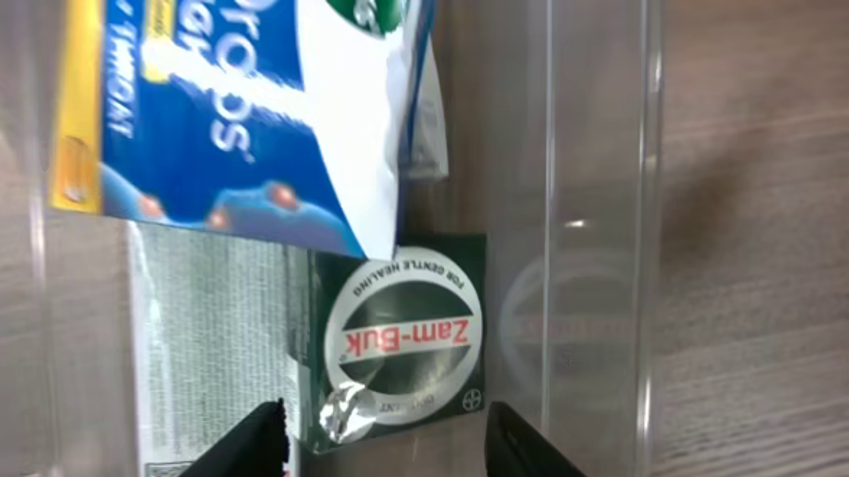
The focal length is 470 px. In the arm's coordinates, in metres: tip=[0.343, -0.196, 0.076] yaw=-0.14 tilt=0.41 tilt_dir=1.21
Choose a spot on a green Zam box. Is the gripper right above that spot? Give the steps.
Green Zam box: at (385, 375)
Where the gripper would land: (369, 354)
Error right in the picture ≈ 0.005 m
Error up in the picture ≈ -0.007 m
Picture right, in the arm's axes = (cos(yaw), sin(yaw)) = (cos(-0.14), sin(-0.14)) = (0.990, -0.140)
Picture up, in the arm's axes = (-sin(yaw), cos(yaw)) = (0.140, 0.990)
Move = error right · picture right + error up · picture up = 0.005 · (0.990, -0.140) + (-0.007) · (0.140, 0.990) = (0.004, -0.008) m
Goal = tip + move = (0.343, -0.196) + (0.004, -0.008) = (0.347, -0.204) m
Distance to move = √(0.004² + (-0.008)²) = 0.009 m
Lined up (within 0.02 m)? 0.009 < 0.02, so yes
